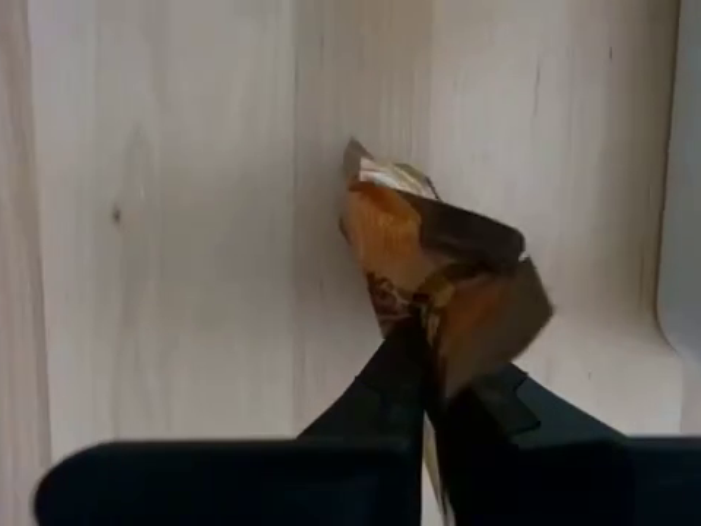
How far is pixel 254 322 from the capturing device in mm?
174

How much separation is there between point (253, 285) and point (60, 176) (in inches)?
3.16

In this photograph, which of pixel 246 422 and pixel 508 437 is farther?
pixel 246 422

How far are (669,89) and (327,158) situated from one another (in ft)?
0.377

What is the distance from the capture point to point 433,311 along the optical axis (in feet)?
0.285

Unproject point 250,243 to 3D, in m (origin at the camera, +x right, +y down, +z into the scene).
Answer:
(-0.035, -0.007, 0.171)

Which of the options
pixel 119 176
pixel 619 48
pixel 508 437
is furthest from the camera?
pixel 119 176

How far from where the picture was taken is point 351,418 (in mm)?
62

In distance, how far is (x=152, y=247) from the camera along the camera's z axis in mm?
176

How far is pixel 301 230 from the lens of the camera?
16.8 cm

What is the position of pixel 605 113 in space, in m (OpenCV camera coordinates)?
(0.084, -0.050, 0.151)

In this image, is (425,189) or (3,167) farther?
(3,167)

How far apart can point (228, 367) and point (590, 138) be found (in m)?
0.150

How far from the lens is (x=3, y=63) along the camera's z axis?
175 millimetres

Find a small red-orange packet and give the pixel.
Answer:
[444, 285]

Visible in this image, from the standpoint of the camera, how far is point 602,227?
0.156m

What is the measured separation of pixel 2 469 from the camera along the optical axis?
0.194m
